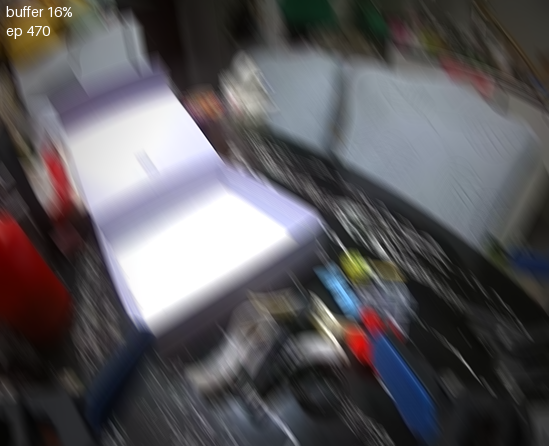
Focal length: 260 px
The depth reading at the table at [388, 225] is 14.2 in.
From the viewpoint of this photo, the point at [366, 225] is 14.3 in away.
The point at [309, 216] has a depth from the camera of 11.9 in.
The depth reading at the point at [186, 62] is 123.1 in.
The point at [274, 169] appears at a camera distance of 19.6 in.
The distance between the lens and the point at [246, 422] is 6.8 in.
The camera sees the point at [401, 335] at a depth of 9.0 in.
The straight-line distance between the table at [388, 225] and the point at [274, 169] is 9.4 in.
